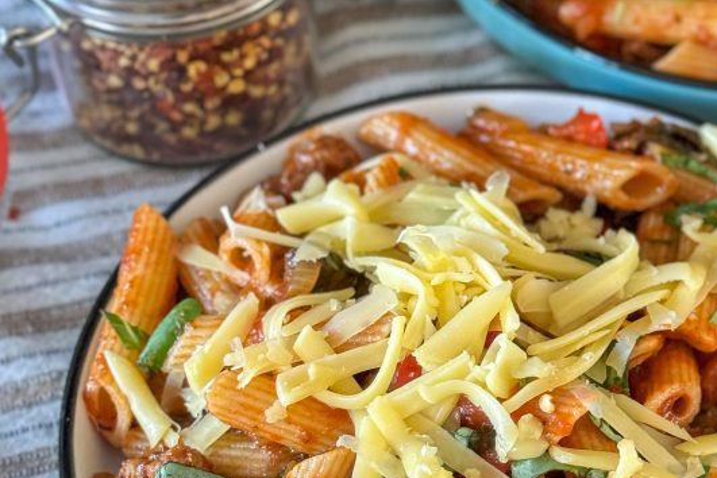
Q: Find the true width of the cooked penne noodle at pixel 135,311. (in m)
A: 0.012m
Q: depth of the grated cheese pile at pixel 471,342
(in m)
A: 0.483m
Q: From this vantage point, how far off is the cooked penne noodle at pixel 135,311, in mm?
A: 519mm
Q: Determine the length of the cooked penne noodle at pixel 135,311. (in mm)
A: 53mm
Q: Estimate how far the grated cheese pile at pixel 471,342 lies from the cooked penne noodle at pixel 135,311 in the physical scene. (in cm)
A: 8.6cm
